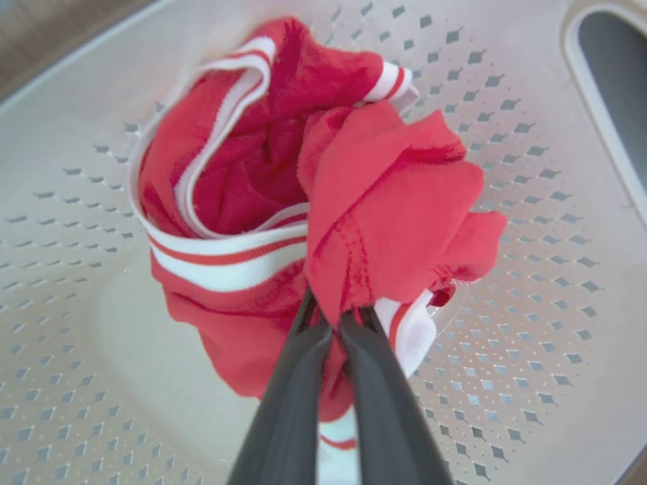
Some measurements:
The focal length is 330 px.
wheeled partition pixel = Not in view.
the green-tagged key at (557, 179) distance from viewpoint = Not in view.
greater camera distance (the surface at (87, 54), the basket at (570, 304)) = The basket at (570, 304).
